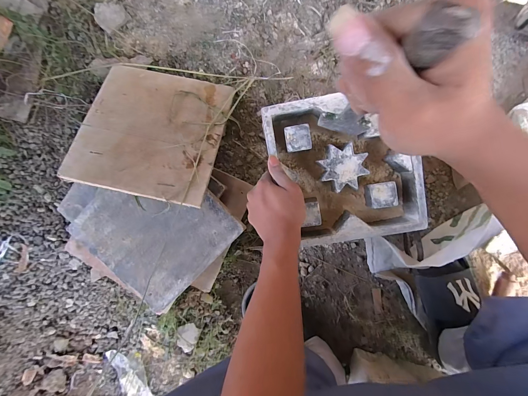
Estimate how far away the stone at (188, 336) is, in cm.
55.8
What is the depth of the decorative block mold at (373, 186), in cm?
42.3
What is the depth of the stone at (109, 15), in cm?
49.8
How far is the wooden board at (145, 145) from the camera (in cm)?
46.5
